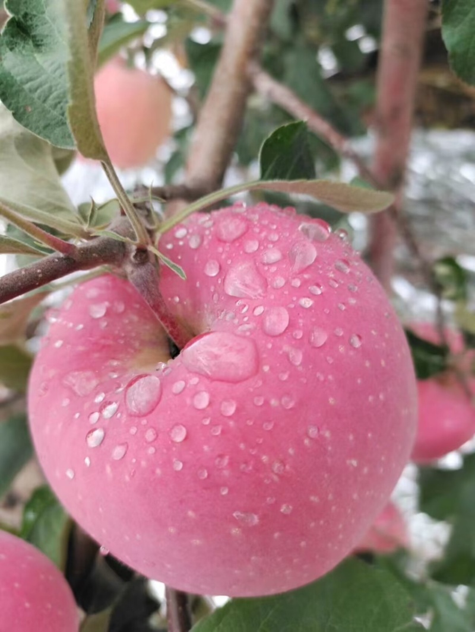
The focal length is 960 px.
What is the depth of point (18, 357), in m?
0.29
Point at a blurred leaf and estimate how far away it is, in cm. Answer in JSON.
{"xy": [46, 524], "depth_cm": 28.6}
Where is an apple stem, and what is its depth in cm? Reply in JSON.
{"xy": [153, 295], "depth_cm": 19.4}
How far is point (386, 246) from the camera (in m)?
0.39
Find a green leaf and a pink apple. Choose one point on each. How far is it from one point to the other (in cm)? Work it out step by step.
Green leaf: pixel (301, 188), depth ≈ 21.2 cm
Pink apple: pixel (228, 406), depth ≈ 18.1 cm
Difference in the image plane ≈ 4.8 cm
Depth difference = 21.2 - 18.1 = 3.1 cm
Straight-line distance = sqrt(difference in the image plane^2 + depth difference^2) = sqrt(4.8^2 + 3.1^2) = 5.7 cm
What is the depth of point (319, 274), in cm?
19.6
